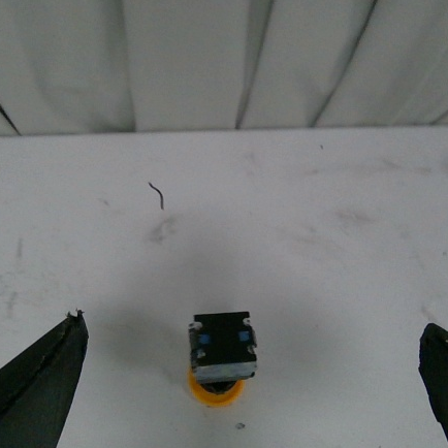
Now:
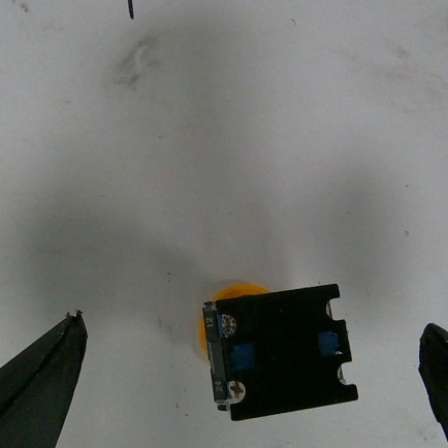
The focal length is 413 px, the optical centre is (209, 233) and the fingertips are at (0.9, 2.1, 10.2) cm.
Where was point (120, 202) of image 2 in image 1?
[148, 302]
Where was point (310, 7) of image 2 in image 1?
[259, 206]
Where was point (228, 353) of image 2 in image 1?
[198, 338]
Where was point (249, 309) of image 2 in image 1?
[208, 319]
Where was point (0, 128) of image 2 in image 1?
[84, 260]
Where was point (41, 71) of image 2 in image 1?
[110, 233]
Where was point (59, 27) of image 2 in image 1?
[123, 212]
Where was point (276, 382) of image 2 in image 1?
[218, 351]
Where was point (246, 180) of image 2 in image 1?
[221, 292]
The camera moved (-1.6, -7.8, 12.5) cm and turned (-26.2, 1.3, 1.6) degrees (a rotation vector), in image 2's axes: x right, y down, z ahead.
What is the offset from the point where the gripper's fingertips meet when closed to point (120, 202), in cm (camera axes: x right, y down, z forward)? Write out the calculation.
Same point in image 1: (148, 302)
Lens distortion: small
With the camera's turn undone = (148, 302) rotated by (26.2, -1.3, -1.6) degrees = (136, 111)
Shift in y = 111 - 202 = -91 px
Pixels from centre = 111 - 233 = -122 px
Depth = (focal length × move down - pixels from centre × move ahead) / shift = (413 × (-7.8) - (-122) × 12.5) / (-91) = (-3221.4 - (-1525)) / (-91) = -1696.4 / (-91) = 18.6 cm
Right of the camera = (x - centre x) × depth / focal length = (120 - 209) × 18.6 / 413 = -4.0 cm
Down from the camera = (y - centre y) × depth / focal length = (202 - 233) × 18.6 / 413 = -1.4 cm
From the fingertips = (right, down, depth) - fingertips = (-4.0, -1.4, 18.6) - (0.9, 2.1, 10.2) = (-4.9, -3.5, 8.4) cm
Between the fingers? no
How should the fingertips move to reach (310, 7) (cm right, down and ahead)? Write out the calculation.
Same point in image 1: (259, 206)
Lens distortion: small
With the camera's turn undone = (259, 206) rotated by (26.2, -1.3, -1.6) degrees = (252, -6)
Shift in x = 252 - 310 = -58 px
Pixels from centre = 252 - 209 = 43 px
Depth = (focal length × move right - pixels from centre × move ahead) / shift = (413 × (-1.6) - 43 × 12.5) / (-58) = (-660.8 - 537.5) / (-58) = -1198.3 / (-58) = 20.7 cm
Right of the camera = (x - centre x) × depth / focal length = (310 - 209) × 20.7 / 413 = 5.1 cm
Down from the camera = (y - centre y) × depth / focal length = (7 - 233) × 20.7 / 413 = -11.3 cm
From the fingertips = (right, down, depth) - fingertips = (5.1, -11.3, 20.7) - (0.9, 2.1, 10.2) = (4.2, -13.4, 10.5) cm
Between the fingers? no
